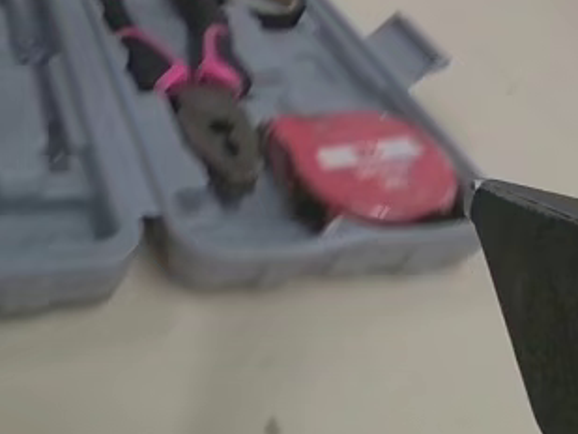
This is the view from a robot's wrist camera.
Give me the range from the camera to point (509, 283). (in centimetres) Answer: It's about 10 cm away.
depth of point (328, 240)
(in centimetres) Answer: It's 23 cm away.
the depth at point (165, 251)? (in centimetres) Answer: About 23 cm.
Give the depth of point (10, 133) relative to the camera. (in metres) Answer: That's 0.23 m.
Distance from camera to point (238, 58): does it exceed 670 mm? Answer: No
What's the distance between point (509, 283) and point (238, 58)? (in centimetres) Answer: It comes to 22 cm.
